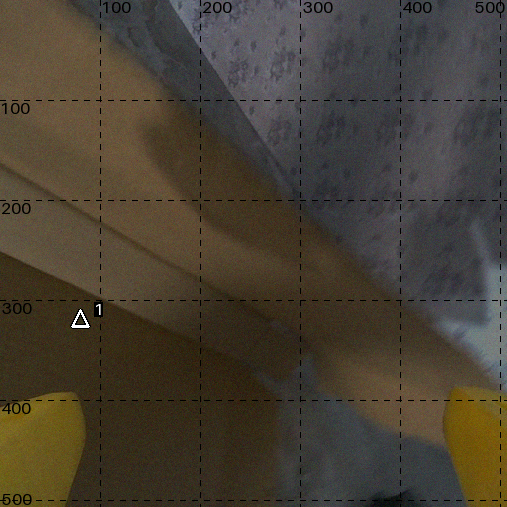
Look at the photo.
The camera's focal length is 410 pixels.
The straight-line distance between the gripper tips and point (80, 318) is 23.3 cm.
